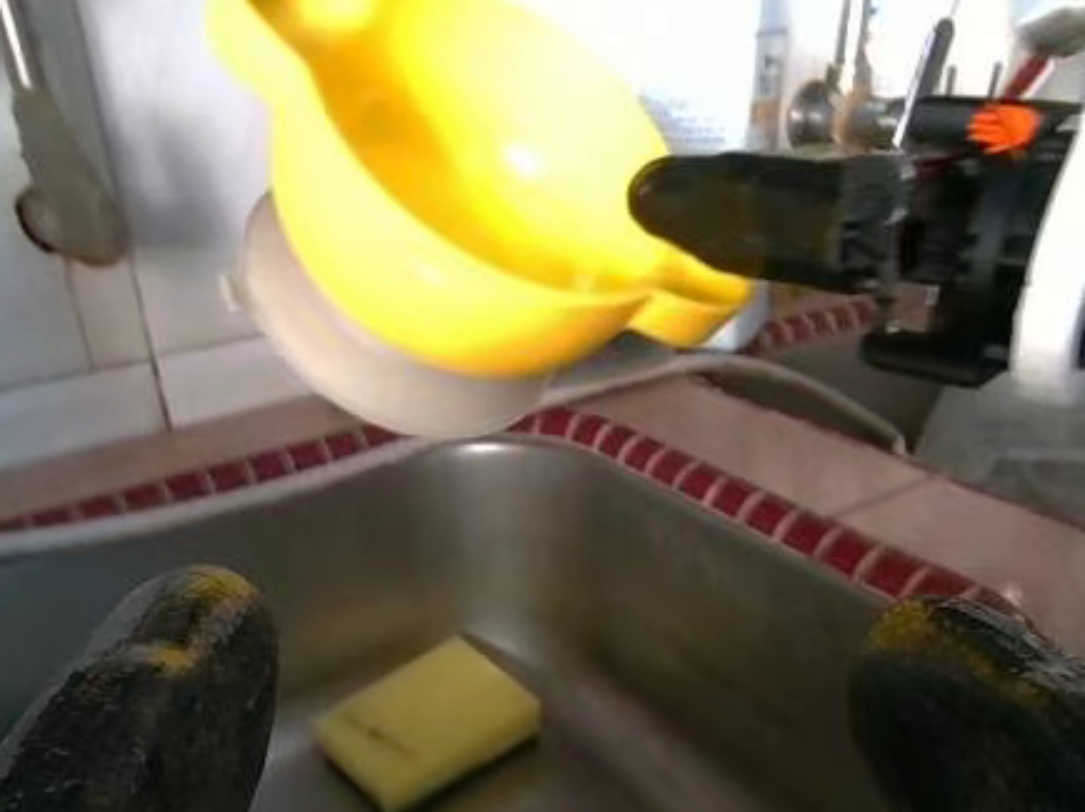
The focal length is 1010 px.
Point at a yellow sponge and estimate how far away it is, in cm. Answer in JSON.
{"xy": [448, 710], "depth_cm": 50.3}
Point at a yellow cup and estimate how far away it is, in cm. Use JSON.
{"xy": [461, 148], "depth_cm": 29.8}
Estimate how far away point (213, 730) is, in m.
0.082
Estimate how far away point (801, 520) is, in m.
0.390
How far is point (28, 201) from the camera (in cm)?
42.0
